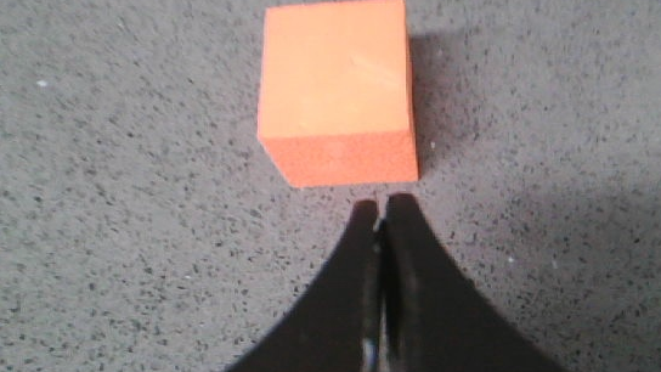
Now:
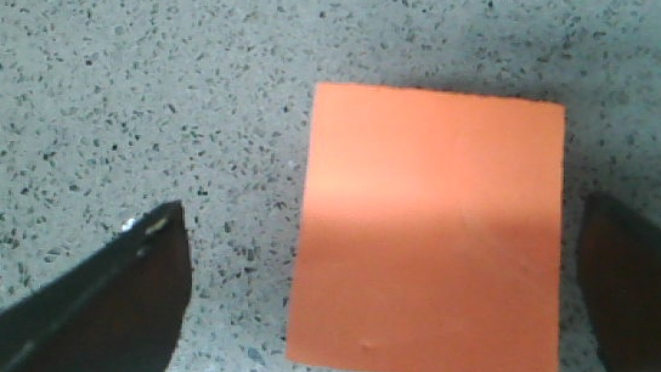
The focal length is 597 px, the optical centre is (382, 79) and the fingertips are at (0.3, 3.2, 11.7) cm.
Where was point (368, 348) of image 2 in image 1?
[303, 126]
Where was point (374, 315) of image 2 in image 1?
[306, 110]
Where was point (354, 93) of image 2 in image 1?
[288, 10]
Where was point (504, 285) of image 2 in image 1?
[376, 84]
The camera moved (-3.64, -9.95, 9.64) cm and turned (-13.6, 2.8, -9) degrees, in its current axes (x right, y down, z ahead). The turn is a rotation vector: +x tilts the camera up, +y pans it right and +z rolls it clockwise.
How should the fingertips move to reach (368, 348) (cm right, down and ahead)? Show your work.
Match in image 1: (303, 126)
Lens distortion: small
With the camera's turn undone = (303, 126) rotated by (13.6, -2.8, 9) degrees = (277, -32)
Shift in y = -32 - 348 = -380 px
Pixels from centre = -32 - 79 = -111 px
Depth = (focal length · move down - pixels from centre · move ahead) / shift = (597 · (-9.95) - (-111) · 9.64) / (-380) = (-5940.15 - (-1070.04)) / (-380) = -4870.11 / (-380) = 12.8 cm
Right of the camera = (x - centre x) · depth / focal length = (368 - 382) · 12.8 / 597 = -0.3 cm
Down from the camera = (y - centre y) · depth / focal length = (348 - 79) · 12.8 / 597 = 5.8 cm
Offset = (right, down, depth) - fingertips = (-0.3, 5.8, 12.8) - (0.3, 3.2, 11.7) = (-0.6, 2.6, 1.1) cm
Would closing now pinch that exact spot? no
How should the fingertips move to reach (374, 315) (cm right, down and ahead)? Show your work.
Match in image 1: (306, 110)
Lens distortion: small
With the camera's turn undone = (306, 110) rotated by (13.6, -2.8, 9) degrees = (282, -48)
Shift in y = -48 - 315 = -363 px
Pixels from centre = -48 - 79 = -127 px
Depth = (focal length · move down - pixels from centre · move ahead) / shift = (597 · (-9.95) - (-127) · 9.64) / (-363) = (-5940.15 - (-1224.28)) / (-363) = -4715.87 / (-363) = 13.0 cm
Right of the camera = (x - centre x) · depth / focal length = (374 - 382) · 13.0 / 597 = -0.2 cm
Down from the camera = (y - centre y) · depth / focal length = (315 - 79) · 13.0 / 597 = 5.1 cm
Offset = (right, down, depth) - fingertips = (-0.2, 5.1, 13.0) - (0.3, 3.2, 11.7) = (-0.5, 1.9, 1.3) cm
Would closing now pinch that exact spot? no
